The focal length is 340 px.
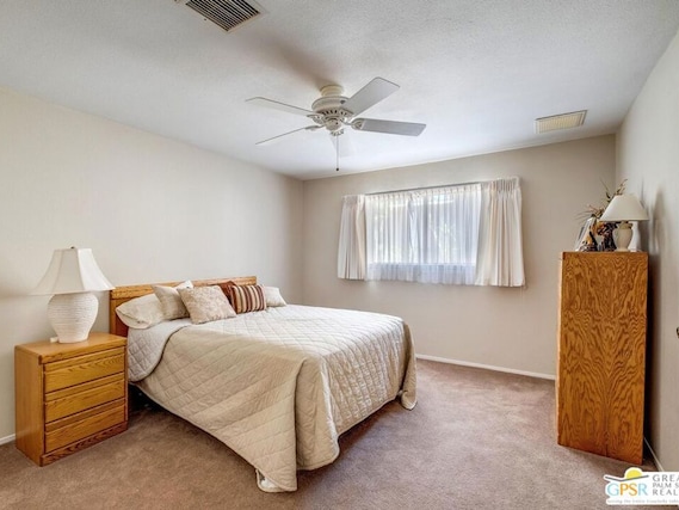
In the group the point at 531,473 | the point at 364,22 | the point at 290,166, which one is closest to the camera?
the point at 364,22

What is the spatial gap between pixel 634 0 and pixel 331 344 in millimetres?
2394

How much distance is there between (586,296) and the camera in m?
2.32

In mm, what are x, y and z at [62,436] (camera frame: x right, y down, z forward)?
(-1787, 1169, 2155)

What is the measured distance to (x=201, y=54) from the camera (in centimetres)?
200

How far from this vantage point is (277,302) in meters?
3.85

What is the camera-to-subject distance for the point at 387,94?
2.00 m

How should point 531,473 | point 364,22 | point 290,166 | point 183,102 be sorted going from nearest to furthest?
1. point 364,22
2. point 531,473
3. point 183,102
4. point 290,166

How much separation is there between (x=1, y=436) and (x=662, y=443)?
14.0 feet

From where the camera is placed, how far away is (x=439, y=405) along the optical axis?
302 cm

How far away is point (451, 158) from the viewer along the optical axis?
4.16 metres

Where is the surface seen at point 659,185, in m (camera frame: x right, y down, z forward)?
(1.96, -0.42, 2.14)

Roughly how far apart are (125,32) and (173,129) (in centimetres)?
148

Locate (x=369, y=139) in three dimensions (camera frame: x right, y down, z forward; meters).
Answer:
(0.30, -1.18, 3.49)

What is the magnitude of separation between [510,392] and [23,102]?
15.5ft

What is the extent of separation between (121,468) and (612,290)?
3296 mm

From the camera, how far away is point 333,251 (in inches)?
202

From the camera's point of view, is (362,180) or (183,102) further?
(362,180)

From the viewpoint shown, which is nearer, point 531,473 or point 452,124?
point 531,473

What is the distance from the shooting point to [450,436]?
2495mm

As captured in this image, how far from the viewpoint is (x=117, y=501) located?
5.84 feet

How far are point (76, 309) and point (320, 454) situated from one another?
1.96 meters

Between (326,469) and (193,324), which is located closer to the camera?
(326,469)
